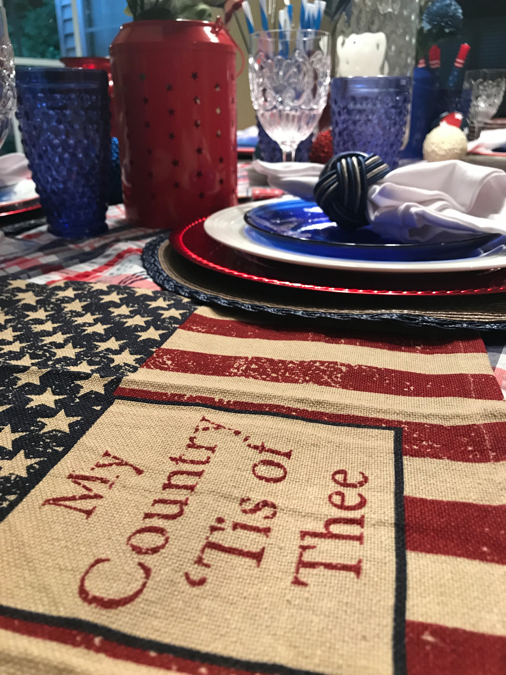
The distance from the camera to the black woven knot napkin ring is 58.4 cm.
Relative to the camera, the crystal wine glass at (x=289, y=83) sits at a depth of 80.5 cm.
The red metal lantern sits 73.6 cm from the camera.
The blue glass drinking glass at (x=67, y=144) appears at a camera distance of 70.8 cm.
The blue glass plate at (x=347, y=244) lies at a distance from the black woven knot napkin ring at (x=348, y=187) of about 5.9 cm.
From the camera's viewpoint, the closer of the blue glass plate at (x=347, y=244) and the spot at (x=43, y=472) is the spot at (x=43, y=472).
The spot at (x=311, y=357) is at a depth of 49.8 cm.
Looking through the camera, the spot at (x=92, y=415) is about 44.7 cm away.
